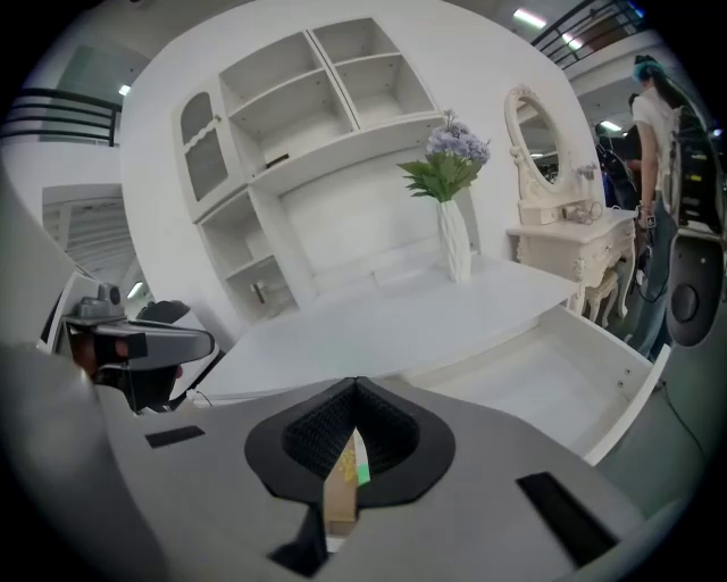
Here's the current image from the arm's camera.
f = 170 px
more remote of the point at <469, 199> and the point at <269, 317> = The point at <269, 317>
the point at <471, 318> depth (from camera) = 11 in
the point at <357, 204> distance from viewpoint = 28 in
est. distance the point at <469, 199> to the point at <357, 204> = 18 in
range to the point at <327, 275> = 31 in
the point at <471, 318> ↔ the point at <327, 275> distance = 25 in
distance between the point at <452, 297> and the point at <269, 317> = 26 in
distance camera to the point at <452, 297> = 15 in
